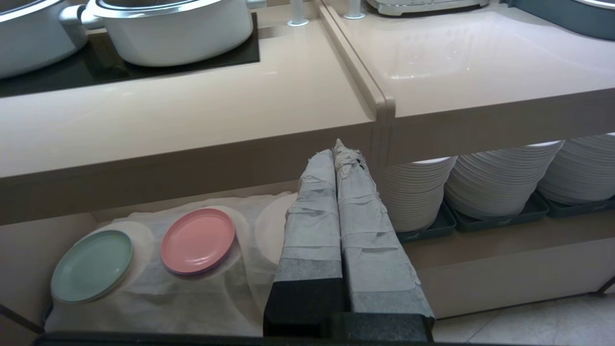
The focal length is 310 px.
Prompt: How far is the pink plate near (199,237) from where the picture was taken, in meters?
Response: 0.821 meters

Prompt: Find the true width of the pink plate near (199,237). In meters, please.
Response: 0.195 meters

Prompt: Please estimate how far the pink plate near (199,237) lies from the mint green plate near (92,265). In meters, please.
Response: 0.273 meters

